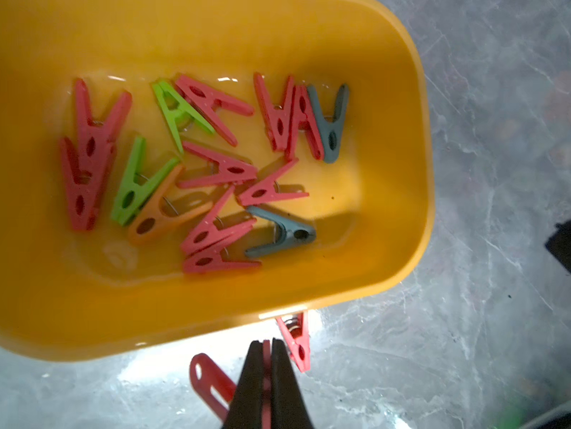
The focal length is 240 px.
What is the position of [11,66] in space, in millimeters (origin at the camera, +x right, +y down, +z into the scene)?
(-142, -72, 115)

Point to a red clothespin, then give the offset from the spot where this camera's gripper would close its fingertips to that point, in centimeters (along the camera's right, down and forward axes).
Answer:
(208, 378), offset (-2.7, 1.6, 0.7)

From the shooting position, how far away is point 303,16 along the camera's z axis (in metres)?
0.142

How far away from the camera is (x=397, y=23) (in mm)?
146

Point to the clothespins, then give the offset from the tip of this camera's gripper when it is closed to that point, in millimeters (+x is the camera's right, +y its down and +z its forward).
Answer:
[220, 170], offset (-41, -80, 75)

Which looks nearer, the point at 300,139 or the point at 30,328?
the point at 30,328

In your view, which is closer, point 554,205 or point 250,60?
point 250,60

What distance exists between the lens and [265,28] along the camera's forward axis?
14.6 cm

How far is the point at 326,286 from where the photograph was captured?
151mm

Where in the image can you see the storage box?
[198,297]

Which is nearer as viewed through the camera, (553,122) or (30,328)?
(30,328)

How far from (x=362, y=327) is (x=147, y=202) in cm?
20.0

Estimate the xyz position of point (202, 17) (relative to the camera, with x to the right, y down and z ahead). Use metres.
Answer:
(-0.047, -0.104, 0.133)

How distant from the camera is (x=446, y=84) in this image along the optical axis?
0.255 metres

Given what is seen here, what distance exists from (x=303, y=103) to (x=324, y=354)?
194 millimetres

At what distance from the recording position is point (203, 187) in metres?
0.171

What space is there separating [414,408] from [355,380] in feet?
0.240

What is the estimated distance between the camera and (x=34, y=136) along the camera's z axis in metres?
0.131

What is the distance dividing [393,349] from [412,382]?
0.126 feet

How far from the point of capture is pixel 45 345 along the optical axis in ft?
0.310
